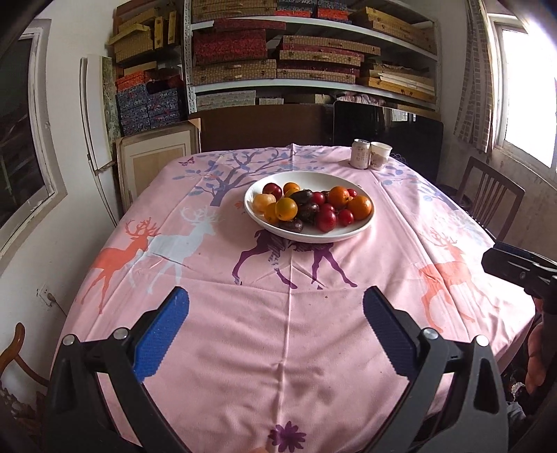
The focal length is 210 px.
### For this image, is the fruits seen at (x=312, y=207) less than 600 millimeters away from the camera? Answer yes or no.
Yes.

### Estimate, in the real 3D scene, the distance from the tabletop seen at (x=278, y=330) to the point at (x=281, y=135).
1292 millimeters.

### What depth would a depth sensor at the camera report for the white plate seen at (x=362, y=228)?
328 millimeters.

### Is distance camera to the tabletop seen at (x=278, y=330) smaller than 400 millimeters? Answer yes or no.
Yes.

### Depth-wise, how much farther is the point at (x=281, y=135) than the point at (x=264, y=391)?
1132 millimeters.

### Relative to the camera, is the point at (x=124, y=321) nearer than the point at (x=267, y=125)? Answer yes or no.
Yes.

